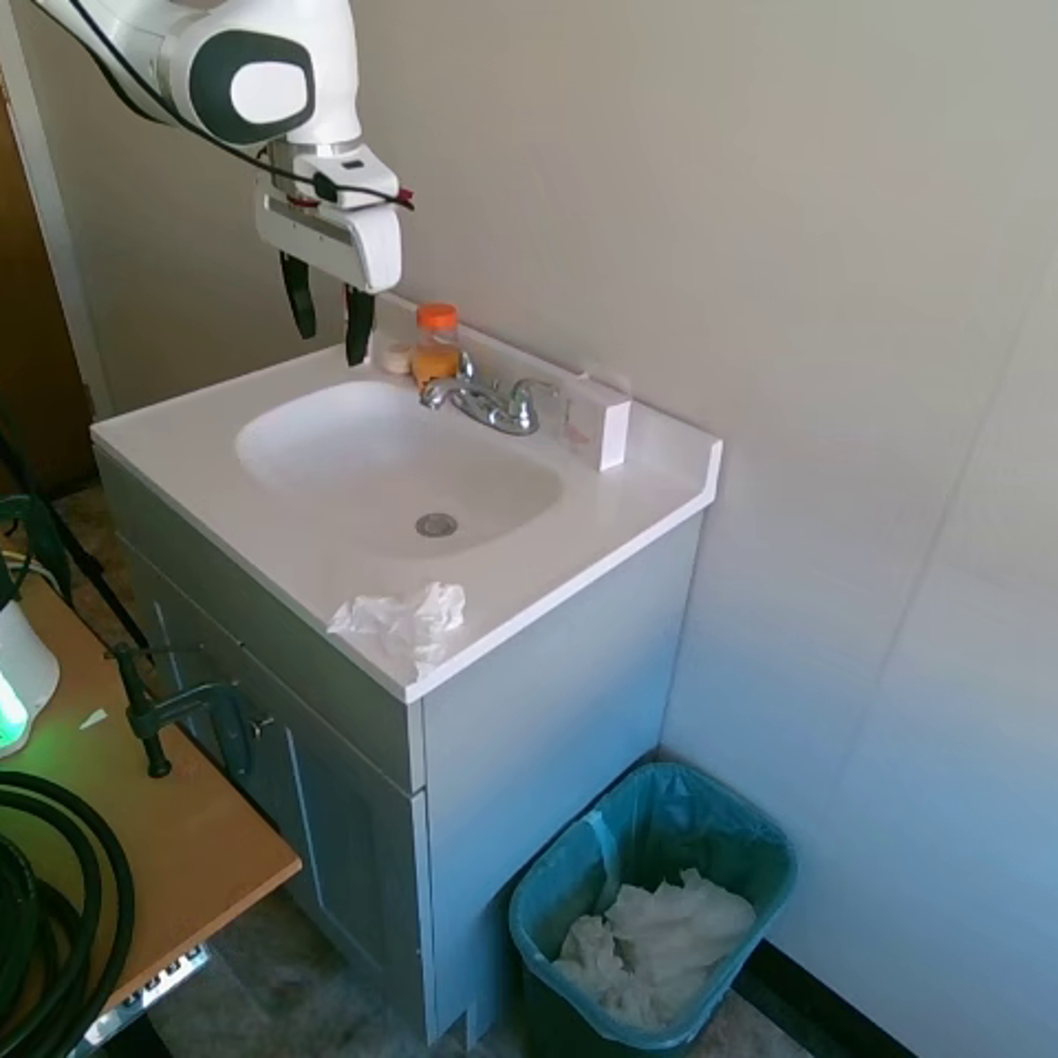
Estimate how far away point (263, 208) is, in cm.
89.2
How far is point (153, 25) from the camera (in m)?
0.705
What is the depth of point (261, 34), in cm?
68.7
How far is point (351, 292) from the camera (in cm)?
85.6
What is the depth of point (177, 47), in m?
0.682
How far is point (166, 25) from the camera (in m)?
0.698
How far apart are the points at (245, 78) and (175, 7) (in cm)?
10.6
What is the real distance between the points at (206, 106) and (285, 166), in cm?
11.2
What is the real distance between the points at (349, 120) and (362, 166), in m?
0.042
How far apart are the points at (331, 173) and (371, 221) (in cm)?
5.2
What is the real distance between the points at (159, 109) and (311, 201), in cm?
14.5
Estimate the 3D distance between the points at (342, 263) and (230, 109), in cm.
17.5
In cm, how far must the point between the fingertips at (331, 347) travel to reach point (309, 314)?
4.6
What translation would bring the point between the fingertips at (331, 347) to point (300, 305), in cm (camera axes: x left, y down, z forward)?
3.2, -4.4, -0.6
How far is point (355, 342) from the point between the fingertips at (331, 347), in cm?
5.8
